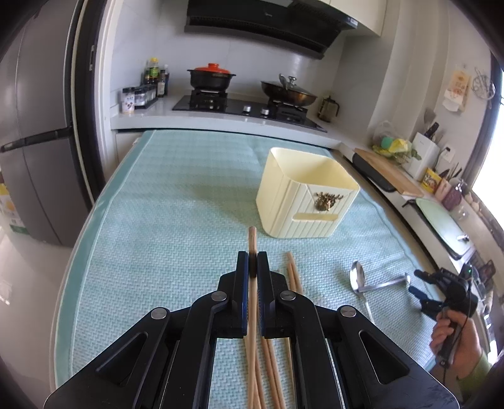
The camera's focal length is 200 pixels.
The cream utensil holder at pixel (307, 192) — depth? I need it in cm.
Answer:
28.9 centimetres.
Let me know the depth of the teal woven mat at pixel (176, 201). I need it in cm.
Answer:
37.5 centimetres.
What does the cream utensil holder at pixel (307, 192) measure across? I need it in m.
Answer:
0.177 metres.
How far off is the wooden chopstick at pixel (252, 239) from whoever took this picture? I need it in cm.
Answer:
14.5 centimetres.
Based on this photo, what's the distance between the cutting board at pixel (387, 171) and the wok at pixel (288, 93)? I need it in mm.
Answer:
580 millimetres.
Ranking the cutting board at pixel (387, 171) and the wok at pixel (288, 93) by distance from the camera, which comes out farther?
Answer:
The wok.
